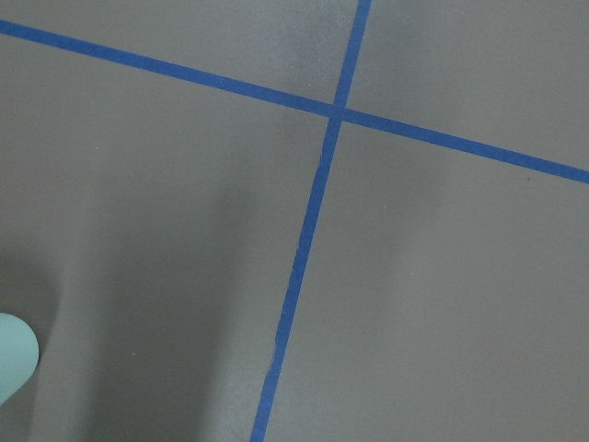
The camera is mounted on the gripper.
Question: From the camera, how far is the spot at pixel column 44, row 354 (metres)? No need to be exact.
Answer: The depth is 0.31 metres.

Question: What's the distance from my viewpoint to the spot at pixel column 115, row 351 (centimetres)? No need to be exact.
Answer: I'd say 31 centimetres.

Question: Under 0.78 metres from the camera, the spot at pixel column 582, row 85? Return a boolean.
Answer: True

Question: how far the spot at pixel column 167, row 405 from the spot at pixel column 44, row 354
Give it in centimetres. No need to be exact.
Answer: My estimate is 10 centimetres.

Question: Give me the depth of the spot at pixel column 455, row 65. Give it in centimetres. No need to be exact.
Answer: The depth is 34 centimetres.

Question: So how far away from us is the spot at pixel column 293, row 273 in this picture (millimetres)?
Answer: Maybe 325 millimetres.

